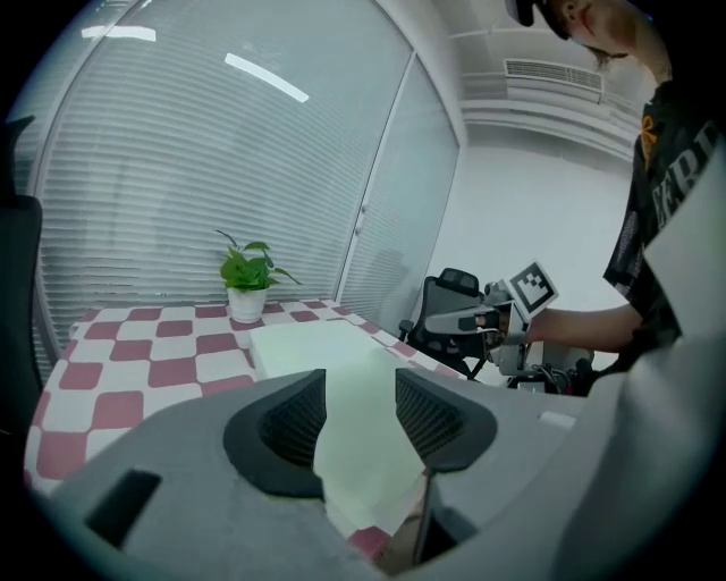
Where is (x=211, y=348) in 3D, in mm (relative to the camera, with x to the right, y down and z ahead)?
(-302, 120, 263)

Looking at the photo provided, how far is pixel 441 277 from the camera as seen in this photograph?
4.383 ft

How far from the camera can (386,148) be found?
713mm

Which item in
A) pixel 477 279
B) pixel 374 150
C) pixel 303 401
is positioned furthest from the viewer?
pixel 477 279

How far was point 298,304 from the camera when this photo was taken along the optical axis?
1.987 ft

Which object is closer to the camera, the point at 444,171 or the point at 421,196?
the point at 421,196

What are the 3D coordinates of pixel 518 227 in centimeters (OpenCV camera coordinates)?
(145.5, -57.3, 123.4)

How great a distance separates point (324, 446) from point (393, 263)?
1045 mm

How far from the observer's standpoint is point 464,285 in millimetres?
1289

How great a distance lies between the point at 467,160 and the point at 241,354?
2.321m

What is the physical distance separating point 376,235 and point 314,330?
68.2 centimetres

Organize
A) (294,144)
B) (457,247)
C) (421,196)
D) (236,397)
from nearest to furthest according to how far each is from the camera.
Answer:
(236,397) → (294,144) → (421,196) → (457,247)

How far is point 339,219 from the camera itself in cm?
69.6

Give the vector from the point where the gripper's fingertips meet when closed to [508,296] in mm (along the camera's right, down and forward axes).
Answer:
(193, -42, 86)

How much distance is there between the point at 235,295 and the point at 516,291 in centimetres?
53.0

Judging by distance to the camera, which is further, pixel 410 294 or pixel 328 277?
pixel 410 294

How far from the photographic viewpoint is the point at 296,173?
0.489 m

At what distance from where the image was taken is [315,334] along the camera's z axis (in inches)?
13.42

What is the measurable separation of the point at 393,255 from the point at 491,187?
4.474 feet

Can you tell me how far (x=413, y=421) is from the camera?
9.0 centimetres

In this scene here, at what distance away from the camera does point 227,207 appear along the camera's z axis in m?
0.380

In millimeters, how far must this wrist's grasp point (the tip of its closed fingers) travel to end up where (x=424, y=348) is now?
1409

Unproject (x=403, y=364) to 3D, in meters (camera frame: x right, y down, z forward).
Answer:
(0.080, 0.155, 0.326)

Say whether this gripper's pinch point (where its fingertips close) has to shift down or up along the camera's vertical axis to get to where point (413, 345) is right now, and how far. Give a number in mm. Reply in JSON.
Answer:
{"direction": "down", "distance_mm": 418}

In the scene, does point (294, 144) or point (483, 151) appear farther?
point (483, 151)

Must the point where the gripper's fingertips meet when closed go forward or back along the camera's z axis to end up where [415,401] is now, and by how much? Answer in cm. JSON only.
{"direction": "back", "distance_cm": 2.0}

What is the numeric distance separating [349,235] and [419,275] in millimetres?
967
